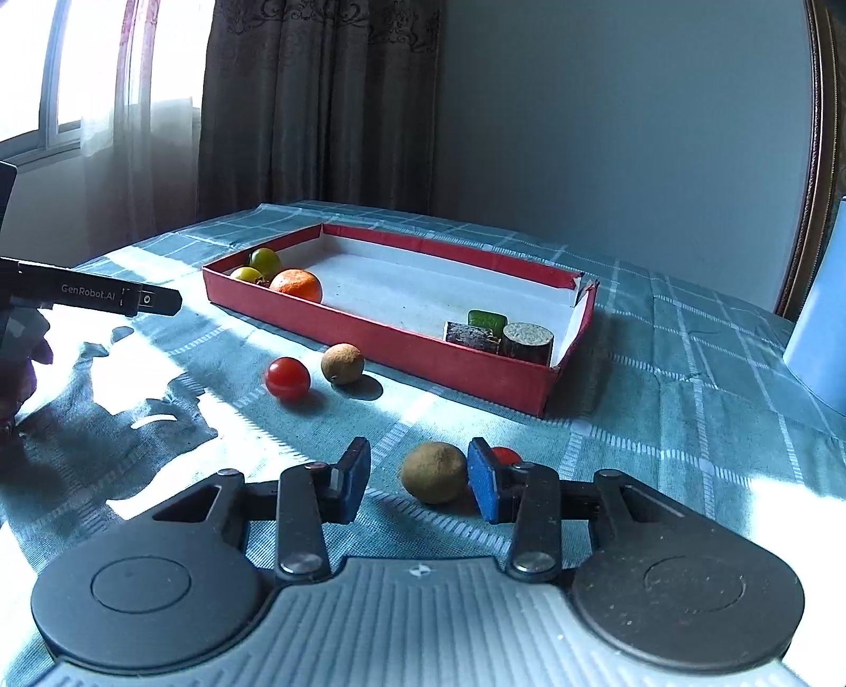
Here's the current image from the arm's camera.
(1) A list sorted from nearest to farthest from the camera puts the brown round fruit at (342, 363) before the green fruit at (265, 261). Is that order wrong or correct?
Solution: Correct
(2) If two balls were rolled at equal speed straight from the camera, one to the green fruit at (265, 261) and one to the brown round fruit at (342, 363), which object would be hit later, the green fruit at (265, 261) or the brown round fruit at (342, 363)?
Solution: The green fruit
